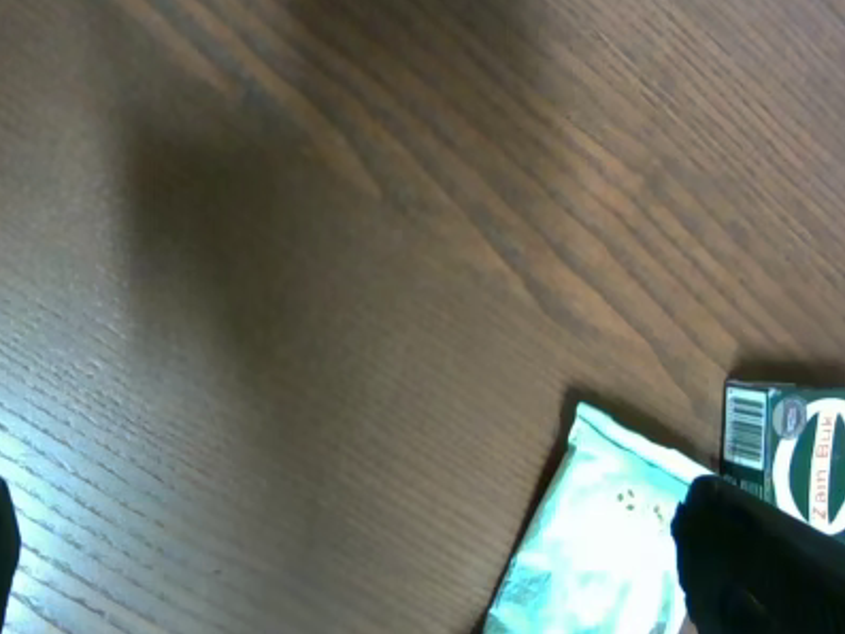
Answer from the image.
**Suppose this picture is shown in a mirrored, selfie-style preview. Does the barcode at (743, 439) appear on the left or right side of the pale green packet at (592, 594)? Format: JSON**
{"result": "left"}

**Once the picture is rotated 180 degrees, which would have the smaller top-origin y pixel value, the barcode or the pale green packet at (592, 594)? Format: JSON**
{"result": "the pale green packet"}

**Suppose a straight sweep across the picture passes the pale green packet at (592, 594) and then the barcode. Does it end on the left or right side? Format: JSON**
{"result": "right"}

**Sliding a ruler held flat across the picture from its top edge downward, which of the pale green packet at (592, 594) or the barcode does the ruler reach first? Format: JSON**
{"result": "the barcode"}

